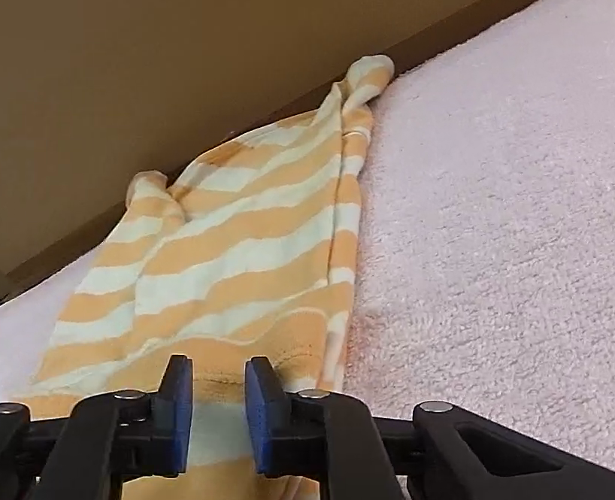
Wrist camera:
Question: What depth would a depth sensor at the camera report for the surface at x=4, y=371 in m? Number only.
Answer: 0.364

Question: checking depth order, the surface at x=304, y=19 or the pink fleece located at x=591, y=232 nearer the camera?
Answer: pink fleece located at x=591, y=232

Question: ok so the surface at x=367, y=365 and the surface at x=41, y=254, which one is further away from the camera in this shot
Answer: surface at x=41, y=254

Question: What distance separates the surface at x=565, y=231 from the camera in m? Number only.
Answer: 0.167

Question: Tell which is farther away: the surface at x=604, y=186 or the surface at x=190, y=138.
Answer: surface at x=190, y=138

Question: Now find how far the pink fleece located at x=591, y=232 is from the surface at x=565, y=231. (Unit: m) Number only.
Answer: 0.010

